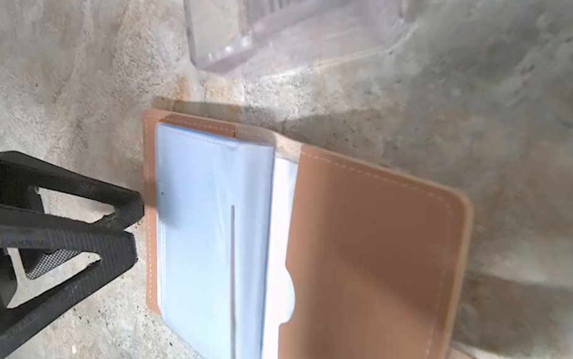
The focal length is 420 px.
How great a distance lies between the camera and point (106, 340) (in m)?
0.283

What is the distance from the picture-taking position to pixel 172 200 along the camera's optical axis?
0.632 ft

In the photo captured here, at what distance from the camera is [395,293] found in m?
0.121

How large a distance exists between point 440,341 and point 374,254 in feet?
0.086

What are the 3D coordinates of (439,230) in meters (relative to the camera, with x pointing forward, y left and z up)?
(0.112, -0.038, -0.013)

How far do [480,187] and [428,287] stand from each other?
32 millimetres

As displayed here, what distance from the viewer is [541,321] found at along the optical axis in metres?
0.122

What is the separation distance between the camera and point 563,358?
12.0 centimetres

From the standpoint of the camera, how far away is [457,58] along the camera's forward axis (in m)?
0.124

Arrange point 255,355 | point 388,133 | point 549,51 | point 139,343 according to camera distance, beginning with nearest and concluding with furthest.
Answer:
1. point 549,51
2. point 388,133
3. point 255,355
4. point 139,343

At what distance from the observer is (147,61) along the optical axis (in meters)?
0.206

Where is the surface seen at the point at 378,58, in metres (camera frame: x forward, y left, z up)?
(0.137, -0.028, 0.035)

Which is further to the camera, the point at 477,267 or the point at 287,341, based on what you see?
the point at 287,341

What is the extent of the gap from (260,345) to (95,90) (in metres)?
0.169

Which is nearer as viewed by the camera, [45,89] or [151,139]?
[151,139]

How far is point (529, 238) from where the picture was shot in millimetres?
121

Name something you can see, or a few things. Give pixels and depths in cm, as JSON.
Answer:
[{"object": "card holder", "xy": [370, 270], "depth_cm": 12.6}]
